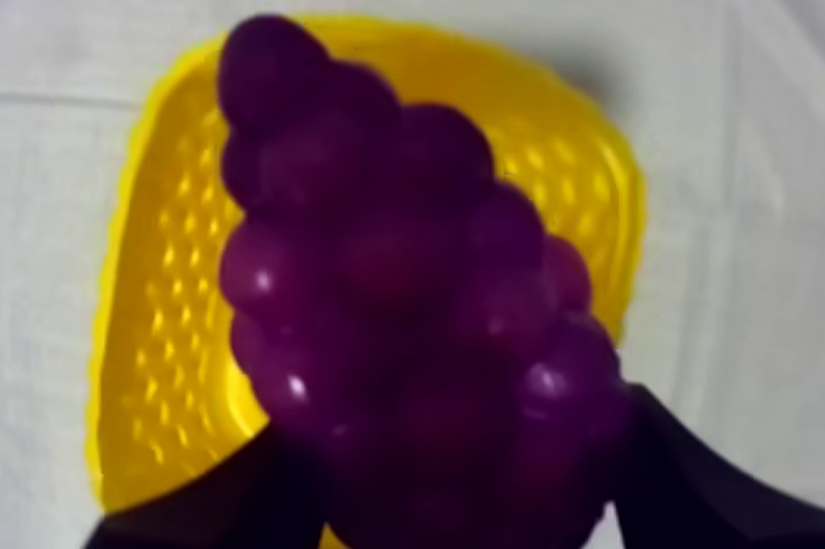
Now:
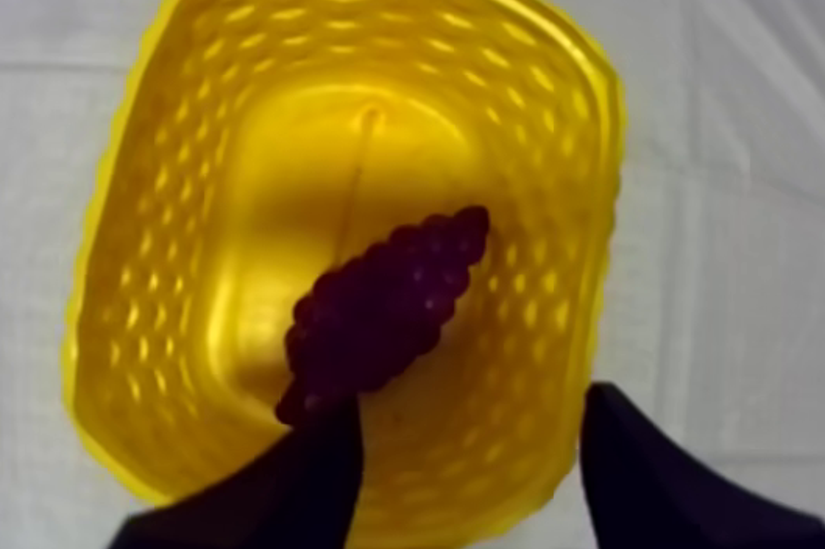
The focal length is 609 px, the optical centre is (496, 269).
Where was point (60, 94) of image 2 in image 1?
[66, 128]
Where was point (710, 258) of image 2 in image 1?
[731, 303]
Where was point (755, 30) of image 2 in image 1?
[804, 52]
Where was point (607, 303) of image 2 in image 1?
[621, 350]
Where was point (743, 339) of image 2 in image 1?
[755, 383]
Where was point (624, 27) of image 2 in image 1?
[662, 52]
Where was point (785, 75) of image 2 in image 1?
out of view
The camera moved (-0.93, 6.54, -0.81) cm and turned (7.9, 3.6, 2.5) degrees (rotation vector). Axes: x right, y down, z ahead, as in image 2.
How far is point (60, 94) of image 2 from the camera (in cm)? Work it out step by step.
In image 1: (66, 128)
Lens distortion: too large to triangulate
Estimated depth ≈ 25.7 cm
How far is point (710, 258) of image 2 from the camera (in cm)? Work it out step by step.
In image 1: (731, 303)
Lens distortion: too large to triangulate
Estimated depth ≈ 33.5 cm
